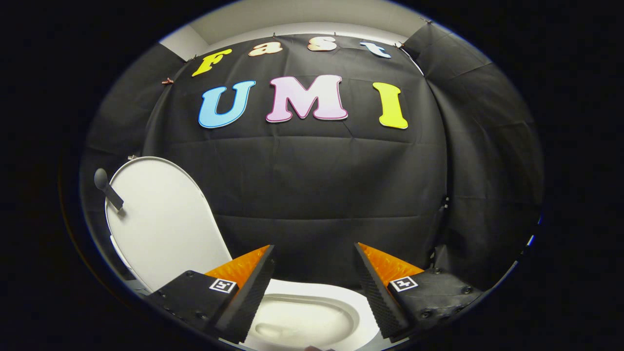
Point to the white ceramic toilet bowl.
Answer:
[305, 319]

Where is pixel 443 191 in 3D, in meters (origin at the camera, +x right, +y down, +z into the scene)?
(0.719, 0.062, 0.686)

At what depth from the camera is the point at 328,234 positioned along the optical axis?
0.652 m

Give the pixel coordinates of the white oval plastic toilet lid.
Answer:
[163,224]

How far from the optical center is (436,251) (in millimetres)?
690

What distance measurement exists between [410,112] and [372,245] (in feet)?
2.672

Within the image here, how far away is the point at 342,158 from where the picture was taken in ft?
2.175

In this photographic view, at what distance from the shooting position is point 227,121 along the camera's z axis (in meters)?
0.637

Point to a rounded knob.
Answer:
(105, 188)

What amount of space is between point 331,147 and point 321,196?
23.9cm

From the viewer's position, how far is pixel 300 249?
0.643 metres

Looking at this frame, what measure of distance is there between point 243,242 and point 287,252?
0.673 ft

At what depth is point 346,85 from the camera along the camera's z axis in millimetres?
668

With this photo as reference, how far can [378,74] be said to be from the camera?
0.676m

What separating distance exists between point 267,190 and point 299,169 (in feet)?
0.544

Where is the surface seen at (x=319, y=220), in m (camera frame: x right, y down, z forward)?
(0.013, 0.184, 0.651)

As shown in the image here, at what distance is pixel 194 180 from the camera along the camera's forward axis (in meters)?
0.617
